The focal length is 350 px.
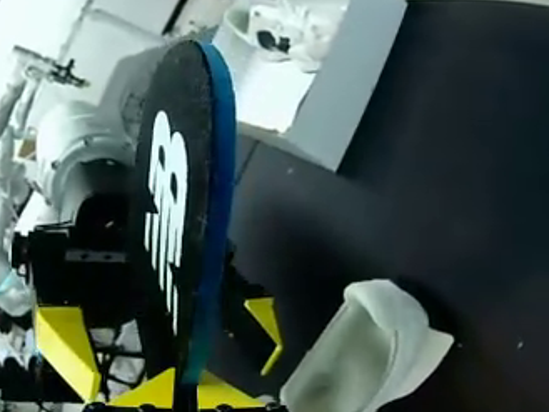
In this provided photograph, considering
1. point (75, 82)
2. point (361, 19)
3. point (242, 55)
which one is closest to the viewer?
point (361, 19)

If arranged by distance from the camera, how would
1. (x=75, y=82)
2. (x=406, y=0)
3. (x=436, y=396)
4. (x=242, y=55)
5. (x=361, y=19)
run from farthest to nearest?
1. (x=75, y=82)
2. (x=242, y=55)
3. (x=406, y=0)
4. (x=361, y=19)
5. (x=436, y=396)

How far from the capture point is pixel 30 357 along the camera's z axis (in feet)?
5.242

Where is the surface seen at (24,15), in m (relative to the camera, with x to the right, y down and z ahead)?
(-2.939, -2.593, 3.194)

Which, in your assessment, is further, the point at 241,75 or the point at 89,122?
the point at 241,75

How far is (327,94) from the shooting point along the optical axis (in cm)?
41.2

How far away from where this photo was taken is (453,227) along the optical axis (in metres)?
0.322

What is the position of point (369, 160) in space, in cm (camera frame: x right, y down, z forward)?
(12.0, -5.7, 42.8)

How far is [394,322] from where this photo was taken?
0.789ft

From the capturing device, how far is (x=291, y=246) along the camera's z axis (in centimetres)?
48.2

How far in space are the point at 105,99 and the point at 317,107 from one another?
2317mm

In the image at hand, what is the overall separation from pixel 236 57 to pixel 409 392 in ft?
2.203

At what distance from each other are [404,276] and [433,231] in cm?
5.4

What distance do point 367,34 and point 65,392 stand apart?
256.5cm

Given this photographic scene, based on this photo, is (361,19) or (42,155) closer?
(42,155)

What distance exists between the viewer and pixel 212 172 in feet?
0.269

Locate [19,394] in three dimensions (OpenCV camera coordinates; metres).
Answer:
(-1.752, 1.339, 1.753)

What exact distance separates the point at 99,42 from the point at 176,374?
432.3 centimetres

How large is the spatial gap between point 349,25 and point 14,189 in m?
1.572

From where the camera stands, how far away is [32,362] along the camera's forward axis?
161.8 centimetres

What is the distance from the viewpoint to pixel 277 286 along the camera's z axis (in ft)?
1.554

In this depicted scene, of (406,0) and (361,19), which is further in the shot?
(406,0)

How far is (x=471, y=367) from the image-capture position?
25.7 cm
